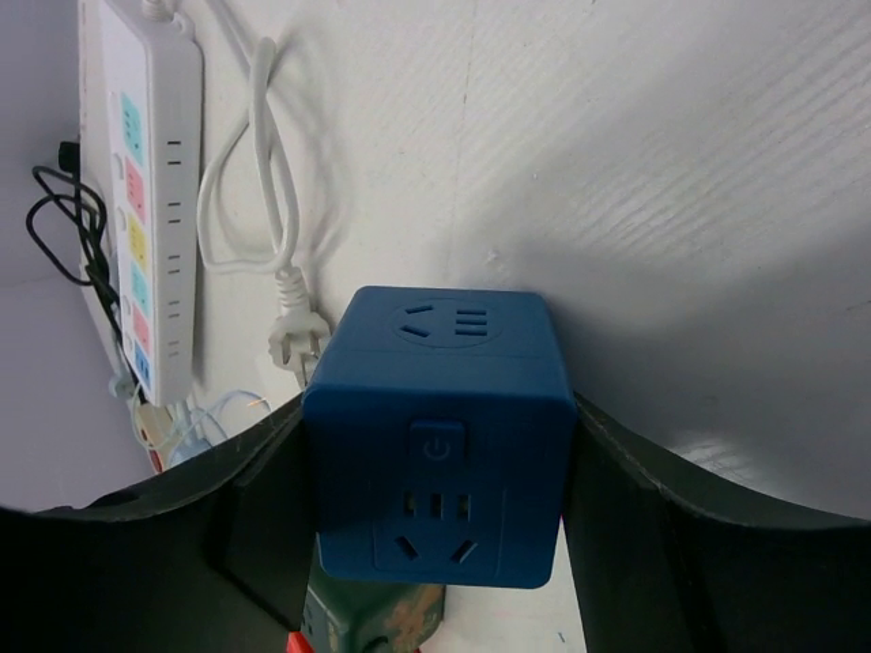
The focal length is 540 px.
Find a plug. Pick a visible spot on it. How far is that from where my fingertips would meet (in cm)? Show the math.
Where the fingertips would meet: at (441, 399), depth: about 14.9 cm
Plug: at (440, 414), depth: about 11.3 cm
Ahead = object depth - fingertip depth = 11.3 - 14.9 = -3.6 cm
Right of the fingertips: about 0.0 cm
Down from the fingertips: about -0.1 cm
Total distance = sqrt(ahead^2 + right^2 + down^2) = sqrt((-3.6)^2 + 0.0^2 + (-0.1)^2) = 3.6 cm
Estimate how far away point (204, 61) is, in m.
0.293
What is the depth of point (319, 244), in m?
0.255
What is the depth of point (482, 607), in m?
0.237
